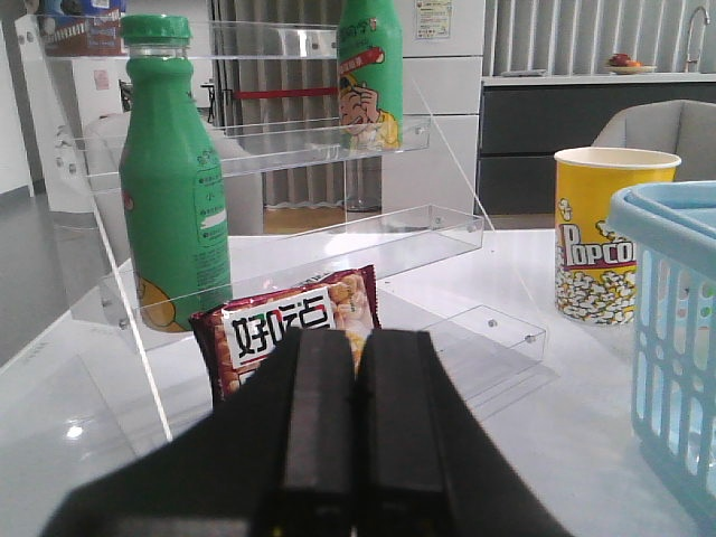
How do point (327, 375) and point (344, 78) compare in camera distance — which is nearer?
point (327, 375)

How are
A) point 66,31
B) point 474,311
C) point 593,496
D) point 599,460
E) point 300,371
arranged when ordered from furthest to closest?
point 474,311 > point 66,31 > point 599,460 > point 593,496 > point 300,371

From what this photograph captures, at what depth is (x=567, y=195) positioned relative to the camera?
0.576 metres

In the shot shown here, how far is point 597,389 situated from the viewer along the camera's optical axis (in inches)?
19.00

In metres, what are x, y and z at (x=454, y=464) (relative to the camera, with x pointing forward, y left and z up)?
(0.075, -0.013, -0.030)

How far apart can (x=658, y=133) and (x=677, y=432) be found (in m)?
1.519

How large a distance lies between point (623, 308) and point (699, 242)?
332mm

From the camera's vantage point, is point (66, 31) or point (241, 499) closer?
point (241, 499)

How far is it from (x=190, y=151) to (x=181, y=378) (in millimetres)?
250

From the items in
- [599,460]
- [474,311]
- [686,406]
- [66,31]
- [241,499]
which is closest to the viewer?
[241,499]

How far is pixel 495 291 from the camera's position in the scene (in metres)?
0.697

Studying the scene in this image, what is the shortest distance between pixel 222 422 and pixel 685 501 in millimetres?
381

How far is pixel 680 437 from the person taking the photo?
349 mm

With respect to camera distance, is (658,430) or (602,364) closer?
(658,430)

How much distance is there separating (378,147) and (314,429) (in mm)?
479

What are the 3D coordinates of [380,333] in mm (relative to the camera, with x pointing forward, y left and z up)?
(111, -4, -18)

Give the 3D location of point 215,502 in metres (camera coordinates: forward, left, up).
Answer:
(0.062, 0.016, -0.029)

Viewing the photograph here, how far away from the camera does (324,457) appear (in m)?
0.077

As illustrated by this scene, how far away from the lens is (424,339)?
0.365 ft

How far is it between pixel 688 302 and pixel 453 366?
243 millimetres

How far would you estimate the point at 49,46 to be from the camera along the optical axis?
43.1cm

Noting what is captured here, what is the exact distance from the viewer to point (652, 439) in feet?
1.257

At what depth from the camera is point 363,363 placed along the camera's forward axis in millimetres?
105
